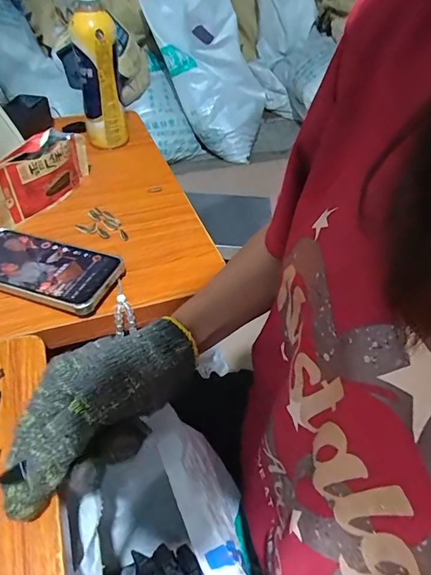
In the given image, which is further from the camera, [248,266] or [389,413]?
[248,266]

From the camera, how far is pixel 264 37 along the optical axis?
6.710 feet

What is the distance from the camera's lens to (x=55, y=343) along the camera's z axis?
411 millimetres

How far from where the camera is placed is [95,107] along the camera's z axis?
610 millimetres

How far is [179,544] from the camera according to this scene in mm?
494

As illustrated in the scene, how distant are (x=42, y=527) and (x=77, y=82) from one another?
0.92 metres

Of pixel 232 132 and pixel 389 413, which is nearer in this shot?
pixel 389 413

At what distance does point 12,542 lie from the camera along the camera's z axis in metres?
0.27

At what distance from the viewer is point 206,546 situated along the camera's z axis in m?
0.27

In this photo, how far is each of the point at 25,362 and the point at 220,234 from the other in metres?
0.94

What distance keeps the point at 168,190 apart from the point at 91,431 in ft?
1.27

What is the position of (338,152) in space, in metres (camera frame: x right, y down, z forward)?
(0.064, -0.071, 0.215)

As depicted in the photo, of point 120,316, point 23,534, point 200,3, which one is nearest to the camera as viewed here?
point 23,534

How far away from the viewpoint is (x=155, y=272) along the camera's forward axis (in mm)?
456

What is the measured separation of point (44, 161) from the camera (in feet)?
1.60

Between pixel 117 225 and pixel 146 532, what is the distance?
367 millimetres

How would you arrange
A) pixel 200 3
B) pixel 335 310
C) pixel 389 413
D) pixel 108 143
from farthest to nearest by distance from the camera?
1. pixel 200 3
2. pixel 108 143
3. pixel 335 310
4. pixel 389 413

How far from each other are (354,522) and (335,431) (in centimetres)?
3.8

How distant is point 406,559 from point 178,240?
39.1cm

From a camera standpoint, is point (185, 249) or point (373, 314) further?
point (185, 249)

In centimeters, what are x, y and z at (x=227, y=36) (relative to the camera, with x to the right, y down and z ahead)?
(4.7, -96.6, 155.8)

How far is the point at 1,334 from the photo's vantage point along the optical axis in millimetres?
390

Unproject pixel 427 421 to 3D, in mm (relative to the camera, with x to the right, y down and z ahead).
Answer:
(75, 47, 149)
